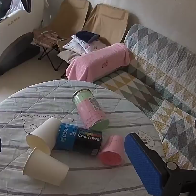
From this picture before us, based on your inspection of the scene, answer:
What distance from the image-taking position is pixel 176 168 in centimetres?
7.3

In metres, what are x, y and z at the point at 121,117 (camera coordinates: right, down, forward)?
(0.080, 0.065, 0.493)

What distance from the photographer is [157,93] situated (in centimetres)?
127.5

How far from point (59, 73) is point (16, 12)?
0.943 m

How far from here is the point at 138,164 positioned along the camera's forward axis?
9.5cm

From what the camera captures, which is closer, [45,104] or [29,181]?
[29,181]

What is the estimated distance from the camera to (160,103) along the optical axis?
46.48 inches

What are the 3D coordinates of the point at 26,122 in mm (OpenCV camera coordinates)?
(-206, 76, 397)

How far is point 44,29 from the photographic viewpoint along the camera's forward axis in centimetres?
184.8

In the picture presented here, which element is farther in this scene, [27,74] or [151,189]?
[27,74]

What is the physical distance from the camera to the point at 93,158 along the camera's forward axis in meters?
0.369

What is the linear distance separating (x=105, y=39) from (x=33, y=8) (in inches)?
39.84

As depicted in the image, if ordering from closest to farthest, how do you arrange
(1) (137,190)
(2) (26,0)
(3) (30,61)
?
(1) (137,190) → (2) (26,0) → (3) (30,61)

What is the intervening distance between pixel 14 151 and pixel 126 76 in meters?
1.175

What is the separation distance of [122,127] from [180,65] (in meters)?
0.987

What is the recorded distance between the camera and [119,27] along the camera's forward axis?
1.436m

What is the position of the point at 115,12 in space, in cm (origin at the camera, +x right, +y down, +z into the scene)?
(23.3, -90.7, 142.6)

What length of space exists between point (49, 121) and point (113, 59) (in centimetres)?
96.5

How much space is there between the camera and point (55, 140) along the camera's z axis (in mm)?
335

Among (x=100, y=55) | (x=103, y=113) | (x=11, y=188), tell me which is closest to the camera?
(x=11, y=188)

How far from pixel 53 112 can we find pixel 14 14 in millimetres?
1545

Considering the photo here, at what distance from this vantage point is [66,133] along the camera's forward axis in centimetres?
34.2
